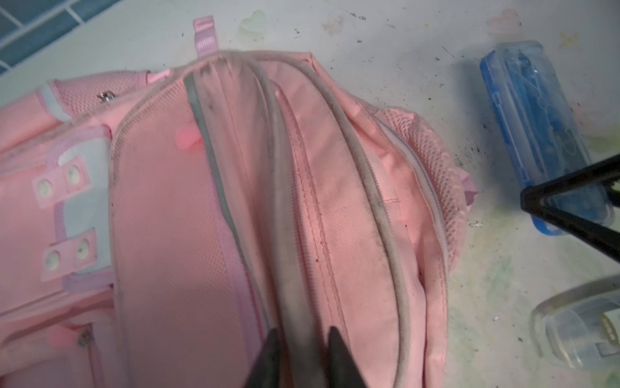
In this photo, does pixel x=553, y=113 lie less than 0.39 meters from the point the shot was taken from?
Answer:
Yep
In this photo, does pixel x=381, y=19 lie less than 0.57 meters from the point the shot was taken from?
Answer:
Yep
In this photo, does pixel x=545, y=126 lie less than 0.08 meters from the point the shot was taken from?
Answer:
Nope
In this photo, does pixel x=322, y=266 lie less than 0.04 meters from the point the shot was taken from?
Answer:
Nope
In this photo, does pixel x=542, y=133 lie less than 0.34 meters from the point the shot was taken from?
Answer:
Yep
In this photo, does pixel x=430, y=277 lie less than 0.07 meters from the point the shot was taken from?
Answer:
Nope
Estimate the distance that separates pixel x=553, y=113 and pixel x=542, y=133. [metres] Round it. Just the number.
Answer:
0.02
